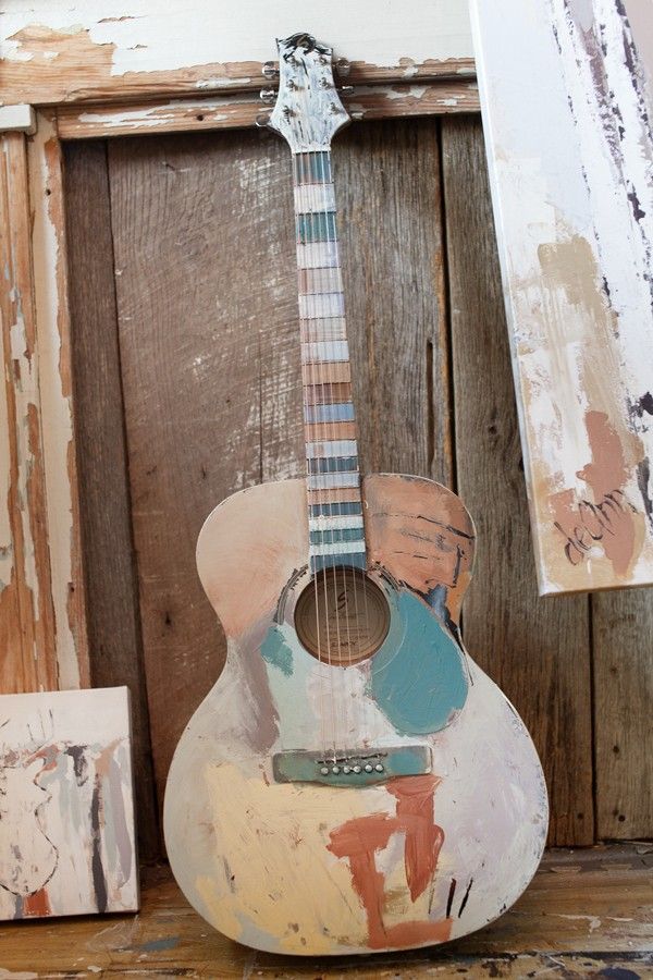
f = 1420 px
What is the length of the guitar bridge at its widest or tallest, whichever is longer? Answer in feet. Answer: 0.5 feet
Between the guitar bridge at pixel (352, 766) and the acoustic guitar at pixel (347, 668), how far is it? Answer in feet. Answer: 0.3 feet
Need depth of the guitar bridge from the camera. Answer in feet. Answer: 4.8 feet
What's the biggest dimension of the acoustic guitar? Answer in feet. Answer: 3.2 feet
